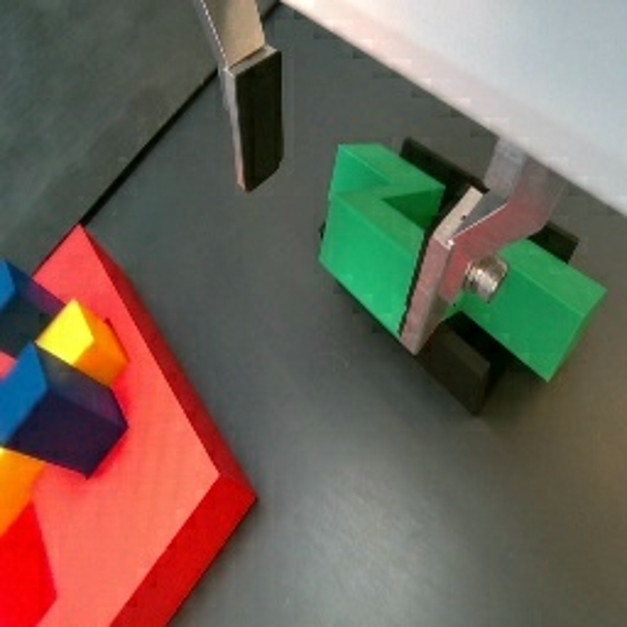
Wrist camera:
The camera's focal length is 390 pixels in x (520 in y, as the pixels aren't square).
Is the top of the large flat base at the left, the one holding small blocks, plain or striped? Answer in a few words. Plain, no stripes
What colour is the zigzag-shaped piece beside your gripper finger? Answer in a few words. Green
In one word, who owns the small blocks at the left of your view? Unknown
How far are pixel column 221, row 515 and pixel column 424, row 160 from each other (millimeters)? The distance is about 217 mm.
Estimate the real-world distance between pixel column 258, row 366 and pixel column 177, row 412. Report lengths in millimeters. About 72 mm, straight-line.
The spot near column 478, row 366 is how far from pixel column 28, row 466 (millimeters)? About 265 mm.
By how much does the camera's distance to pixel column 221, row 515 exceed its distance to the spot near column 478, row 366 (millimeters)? Something like 36 mm.
